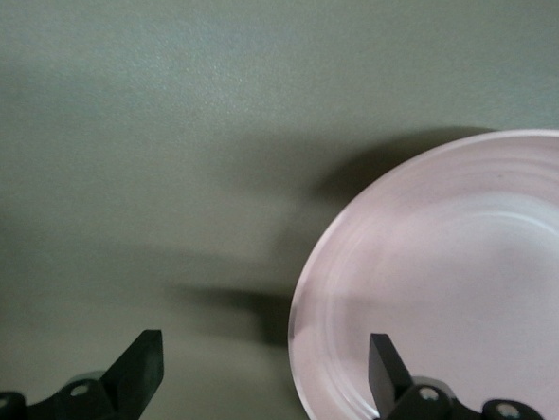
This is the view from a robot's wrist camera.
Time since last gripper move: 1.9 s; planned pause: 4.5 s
How far does the spot at pixel (143, 45) lie from the point of view of this shot in inches? Use a full sentence. Answer: The spot at pixel (143, 45) appears at a camera distance of 6.9 inches.
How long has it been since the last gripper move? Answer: It has been 1.9 s since the last gripper move.
How far is the pink plate @ (457, 287) from me, looking through this camera in inches? Use a full sentence. Answer: The camera is separated from the pink plate @ (457, 287) by 7.5 inches.
How far does the spot at pixel (243, 327) lie from the point of view of this shot in inches? Use a full sentence. Answer: In camera coordinates, the spot at pixel (243, 327) has a depth of 8.2 inches.
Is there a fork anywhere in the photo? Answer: No, there is no fork in the photo.
Give me the direct distance from the spot at pixel (513, 153) to the pink plate @ (457, 287). (Unit: inches) Use a full sentence. Answer: Measured point to point, the spot at pixel (513, 153) and the pink plate @ (457, 287) are 2.9 inches apart.
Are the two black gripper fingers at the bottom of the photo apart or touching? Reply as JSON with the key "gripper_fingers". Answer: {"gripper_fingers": "apart"}
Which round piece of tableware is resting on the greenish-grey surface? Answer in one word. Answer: Plate
